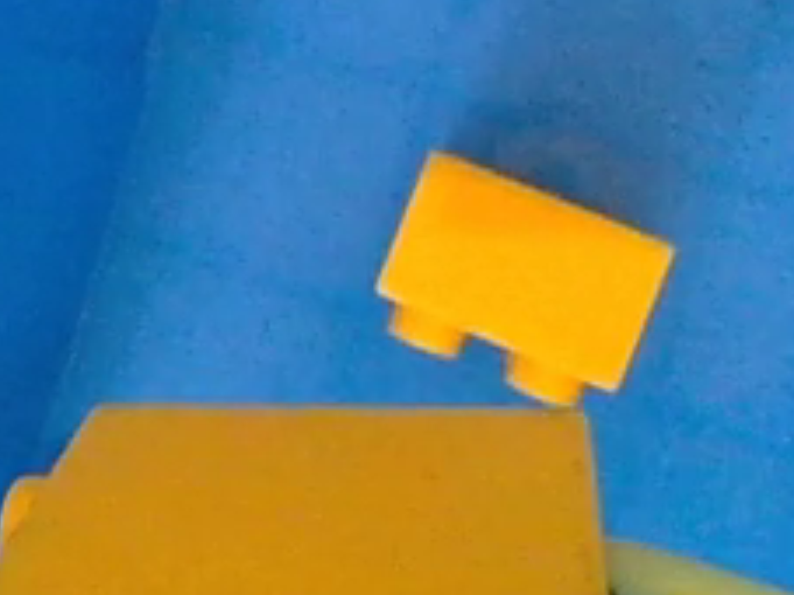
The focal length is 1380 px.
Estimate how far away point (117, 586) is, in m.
0.081
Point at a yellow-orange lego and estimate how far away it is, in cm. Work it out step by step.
Pixel: (508, 267)
Edge pixels: (395, 236), (638, 335)
Size in the image = √((638 - 395)² + (335 - 236)²) = 262 px
Actual size ≈ 3.1 cm
Depth = focal length × actual size / size in the image = 1380 × 3.1 / 262 = 16.3 cm
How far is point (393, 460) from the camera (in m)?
0.093
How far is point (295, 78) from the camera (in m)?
0.204
